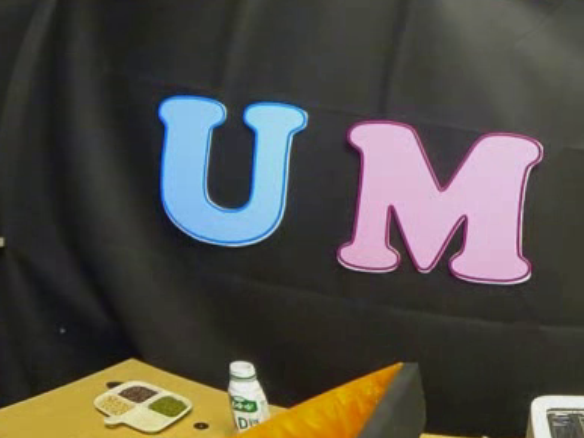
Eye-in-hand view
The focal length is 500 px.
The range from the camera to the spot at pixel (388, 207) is 91.6 centimetres.
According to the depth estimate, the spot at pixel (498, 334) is 85.8 centimetres from the camera.
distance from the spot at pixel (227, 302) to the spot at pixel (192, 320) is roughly 11.2 centimetres
